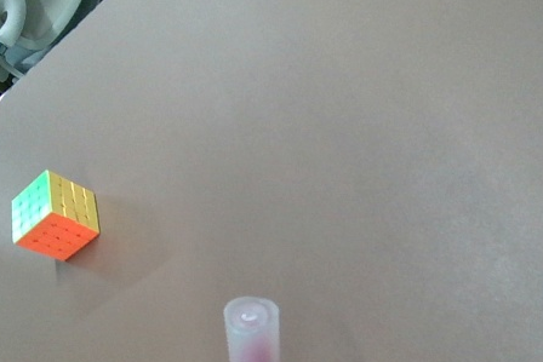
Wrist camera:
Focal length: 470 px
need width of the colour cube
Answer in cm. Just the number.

9.3

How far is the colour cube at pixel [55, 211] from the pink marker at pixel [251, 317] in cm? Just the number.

38.6

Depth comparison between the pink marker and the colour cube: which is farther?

colour cube

